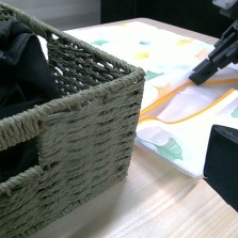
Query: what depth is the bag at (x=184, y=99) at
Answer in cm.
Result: ~38.0 cm
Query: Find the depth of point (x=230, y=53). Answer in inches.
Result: ~15.9 in
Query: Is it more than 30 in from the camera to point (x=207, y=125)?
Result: no
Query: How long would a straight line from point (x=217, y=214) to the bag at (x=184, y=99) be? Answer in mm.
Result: ~190 mm
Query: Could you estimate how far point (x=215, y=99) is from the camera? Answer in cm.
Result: ~39.1 cm
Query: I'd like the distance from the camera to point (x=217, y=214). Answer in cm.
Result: ~23.1 cm
